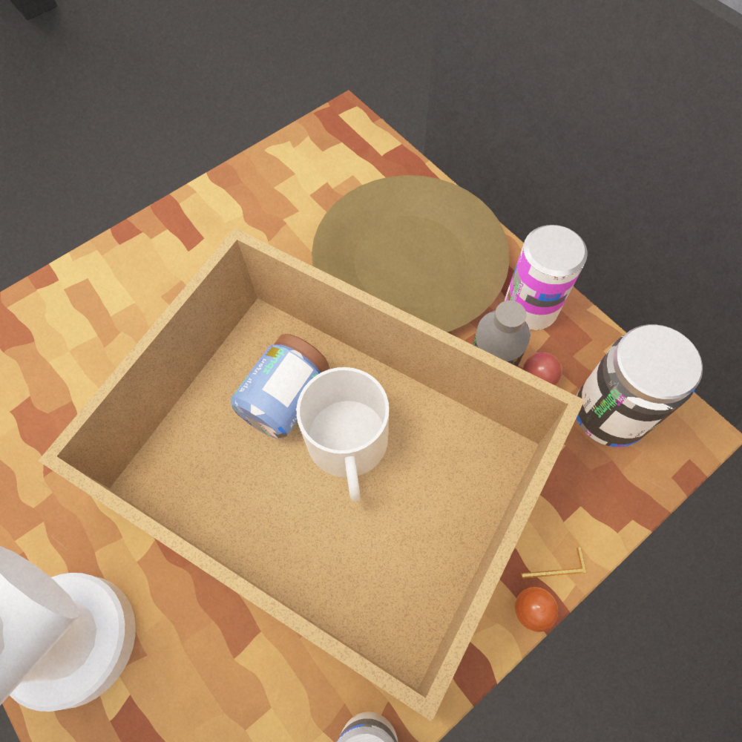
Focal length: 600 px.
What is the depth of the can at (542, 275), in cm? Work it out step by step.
Physical size ~ 6.3 cm
Endpoints: (517, 262), (570, 290)
Apparent size = sqrt((570 - 517)**2 + (290 - 262)**2) = 60 px
Distance from the camera = focal length * physical size / apparent size = 600 * 6.3 / 60 = 63.0 cm
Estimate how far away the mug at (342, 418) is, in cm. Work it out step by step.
Physical size ~ 10.9 cm
Endpoints: (307, 383), (381, 457)
Apparent size = sqrt((381 - 307)**2 + (457 - 383)**2) = 105 px
Distance from the camera = focal length * physical size / apparent size = 600 * 10.9 / 105 = 62.3 cm
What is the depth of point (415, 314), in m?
0.729
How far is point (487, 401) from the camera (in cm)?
64.3
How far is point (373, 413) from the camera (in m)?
0.676
